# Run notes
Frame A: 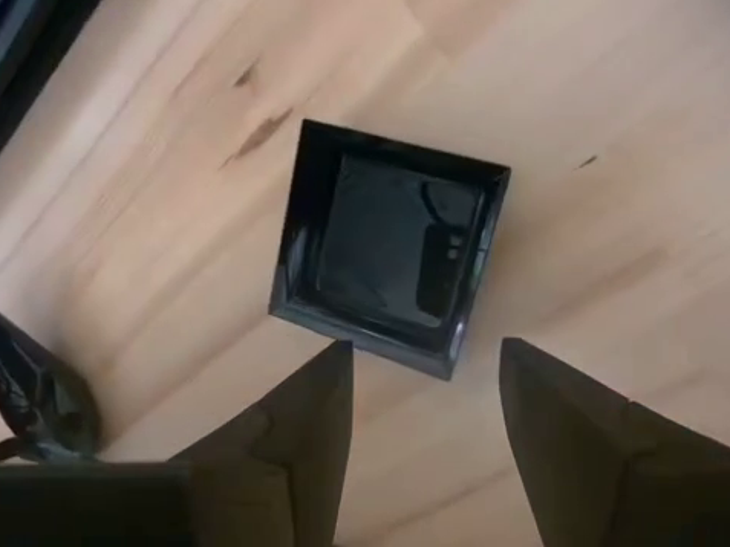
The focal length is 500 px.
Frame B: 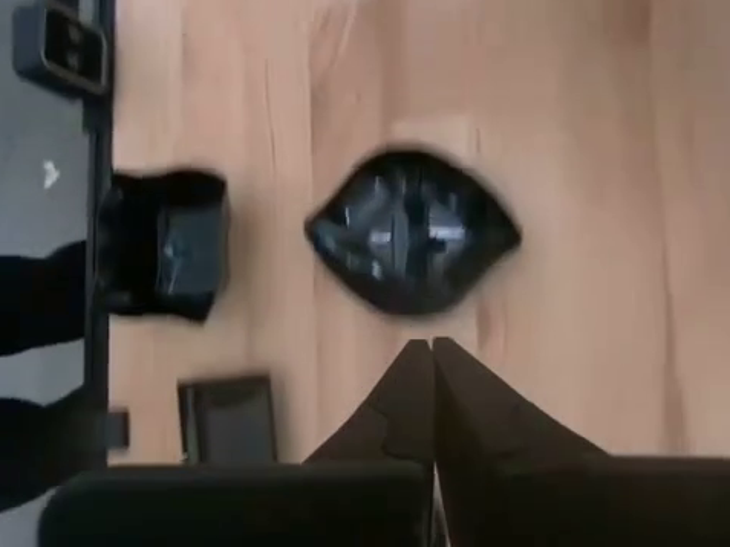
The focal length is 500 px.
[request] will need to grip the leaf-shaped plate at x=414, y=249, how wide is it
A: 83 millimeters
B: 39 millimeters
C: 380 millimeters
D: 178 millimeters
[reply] A
